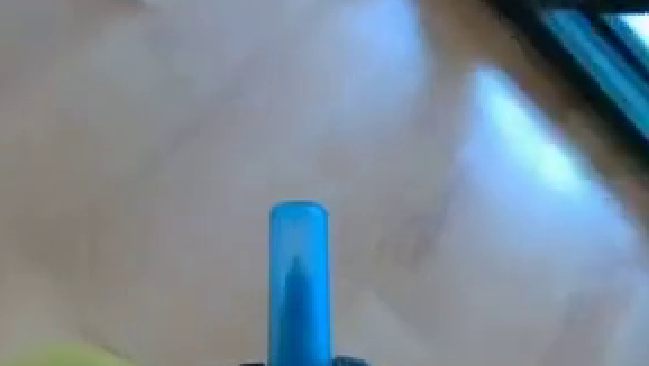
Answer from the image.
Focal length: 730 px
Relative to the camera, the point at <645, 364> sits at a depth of 14.9 inches.
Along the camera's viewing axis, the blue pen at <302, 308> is 3.8 inches out.
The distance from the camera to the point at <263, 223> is 11.1 inches.
